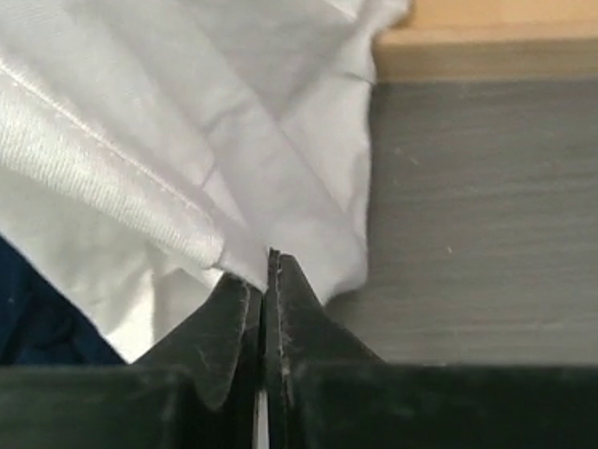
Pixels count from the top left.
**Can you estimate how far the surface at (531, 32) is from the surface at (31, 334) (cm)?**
42.3 centimeters.

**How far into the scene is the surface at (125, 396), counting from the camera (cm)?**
3.4 centimeters.

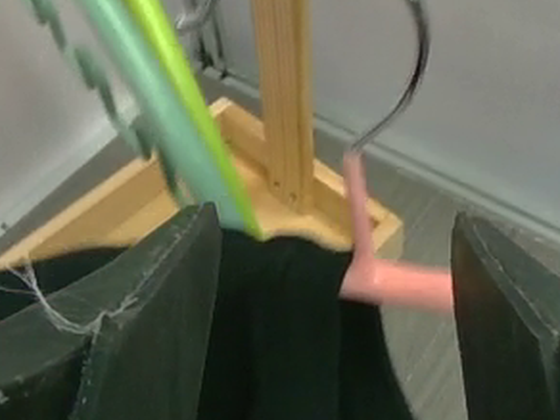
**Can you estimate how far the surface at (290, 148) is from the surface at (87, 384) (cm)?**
57.6 centimeters.

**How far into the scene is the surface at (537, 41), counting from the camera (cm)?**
61.3 centimeters.

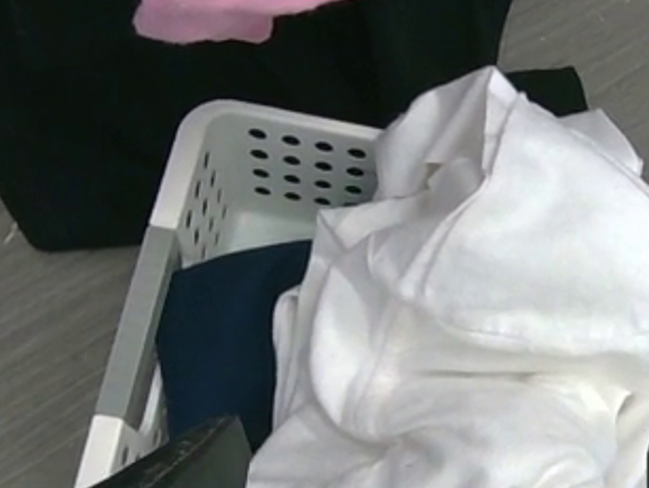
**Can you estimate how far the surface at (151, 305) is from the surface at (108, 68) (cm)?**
12.0 centimeters.

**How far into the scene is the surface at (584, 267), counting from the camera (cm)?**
27.4 centimeters.

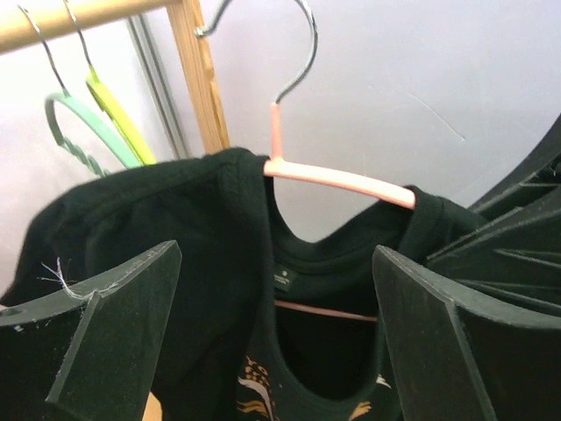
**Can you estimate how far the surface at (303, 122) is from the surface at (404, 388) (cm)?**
57.3 centimeters.

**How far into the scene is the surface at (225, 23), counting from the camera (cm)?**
58.4 centimeters.

